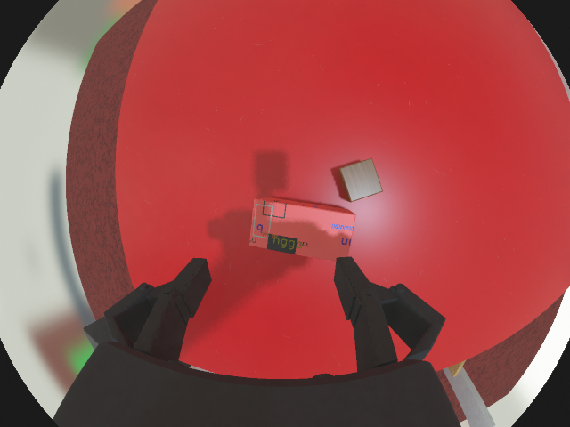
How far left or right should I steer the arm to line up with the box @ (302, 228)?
Right by 0.023 m
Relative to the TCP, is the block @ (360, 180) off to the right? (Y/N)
Y
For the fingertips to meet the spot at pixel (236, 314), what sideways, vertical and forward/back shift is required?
Left by 0.062 m, down by 0.153 m, forward by 0.099 m
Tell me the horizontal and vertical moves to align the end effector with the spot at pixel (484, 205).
Right by 0.279 m, up by 0.024 m
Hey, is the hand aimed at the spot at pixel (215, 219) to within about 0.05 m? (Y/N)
N
